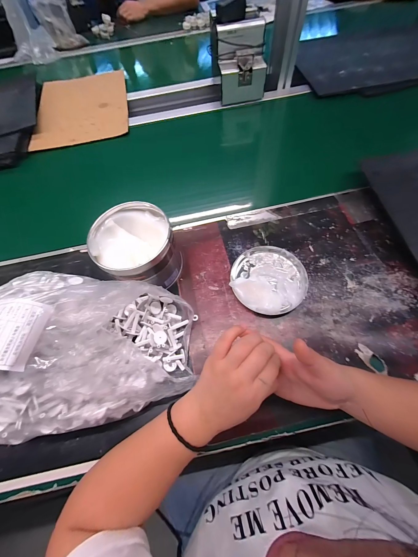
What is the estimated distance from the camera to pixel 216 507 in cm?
26.3

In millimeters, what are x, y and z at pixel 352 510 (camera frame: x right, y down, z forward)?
(136, 220, 211)

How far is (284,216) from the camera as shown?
462 millimetres

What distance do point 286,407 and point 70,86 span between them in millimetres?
1124

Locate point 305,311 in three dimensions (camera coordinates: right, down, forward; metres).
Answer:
(0.160, 0.055, 0.370)

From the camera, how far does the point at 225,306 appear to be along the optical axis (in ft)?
1.27

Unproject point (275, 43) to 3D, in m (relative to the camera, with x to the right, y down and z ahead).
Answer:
(0.186, -0.655, 0.622)

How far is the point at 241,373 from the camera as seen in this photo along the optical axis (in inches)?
8.89

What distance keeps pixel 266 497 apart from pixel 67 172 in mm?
841

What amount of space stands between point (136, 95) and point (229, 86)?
0.32 meters

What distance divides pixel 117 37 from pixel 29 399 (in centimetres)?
145.3

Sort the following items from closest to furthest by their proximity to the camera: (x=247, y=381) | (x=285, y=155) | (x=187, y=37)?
1. (x=247, y=381)
2. (x=285, y=155)
3. (x=187, y=37)

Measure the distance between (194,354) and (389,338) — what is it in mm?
303

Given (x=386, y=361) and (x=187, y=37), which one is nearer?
(x=386, y=361)

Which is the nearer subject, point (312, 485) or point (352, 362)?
point (312, 485)

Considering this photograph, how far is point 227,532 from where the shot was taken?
22.5 cm

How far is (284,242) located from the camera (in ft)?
1.42

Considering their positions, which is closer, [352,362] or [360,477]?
[360,477]

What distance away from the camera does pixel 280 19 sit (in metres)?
0.59

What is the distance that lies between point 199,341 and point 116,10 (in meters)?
1.53

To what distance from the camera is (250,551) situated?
0.21 m

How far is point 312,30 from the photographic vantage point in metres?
0.87

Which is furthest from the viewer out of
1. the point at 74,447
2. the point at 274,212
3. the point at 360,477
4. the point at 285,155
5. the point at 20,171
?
the point at 285,155
